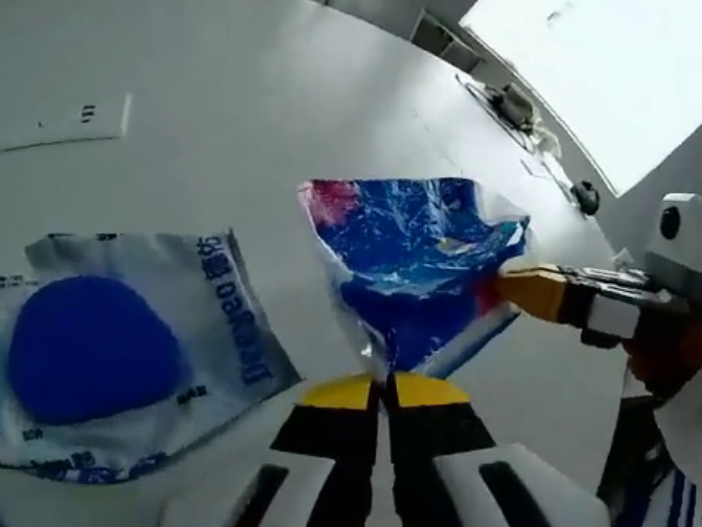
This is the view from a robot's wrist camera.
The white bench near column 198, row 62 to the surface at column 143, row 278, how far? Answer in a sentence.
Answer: distance from the white bench near column 198, row 62 to the surface at column 143, row 278 is roughly 27 cm
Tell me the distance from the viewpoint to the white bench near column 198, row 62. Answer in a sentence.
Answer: The distance between the lens and the white bench near column 198, row 62 is 27 cm.
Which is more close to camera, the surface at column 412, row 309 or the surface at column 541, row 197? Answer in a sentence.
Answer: Comparing the surface at column 412, row 309 and the surface at column 541, row 197, the smaller distance from the camera belongs to the surface at column 412, row 309.
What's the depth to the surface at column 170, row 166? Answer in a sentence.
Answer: The distance between the lens and the surface at column 170, row 166 is 20 cm.
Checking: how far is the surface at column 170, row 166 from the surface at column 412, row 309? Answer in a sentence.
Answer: The direct distance between the surface at column 170, row 166 and the surface at column 412, row 309 works out to 20 cm.
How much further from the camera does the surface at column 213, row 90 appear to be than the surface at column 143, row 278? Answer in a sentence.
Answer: The front-to-back separation from the surface at column 143, row 278 back to the surface at column 213, row 90 is 12 cm.
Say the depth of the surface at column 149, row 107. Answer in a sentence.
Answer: The surface at column 149, row 107 has a depth from the camera of 21 cm.
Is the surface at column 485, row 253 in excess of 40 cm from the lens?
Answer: No
